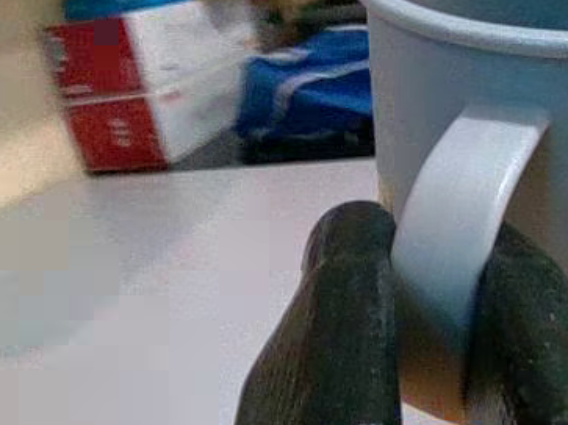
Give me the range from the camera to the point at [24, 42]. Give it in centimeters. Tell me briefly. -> Estimated at 86.5 cm.
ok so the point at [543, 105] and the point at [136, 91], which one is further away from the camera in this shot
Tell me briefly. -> the point at [136, 91]
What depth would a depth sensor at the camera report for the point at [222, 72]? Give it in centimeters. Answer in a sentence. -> The point at [222, 72] sits about 99.3 cm away.
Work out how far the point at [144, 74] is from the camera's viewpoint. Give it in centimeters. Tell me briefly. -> 84.6 cm.
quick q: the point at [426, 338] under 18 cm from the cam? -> yes
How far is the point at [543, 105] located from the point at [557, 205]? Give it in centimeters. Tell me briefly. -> Roughly 1.9 cm in a straight line.
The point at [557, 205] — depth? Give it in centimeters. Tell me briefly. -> Estimated at 9.4 cm.
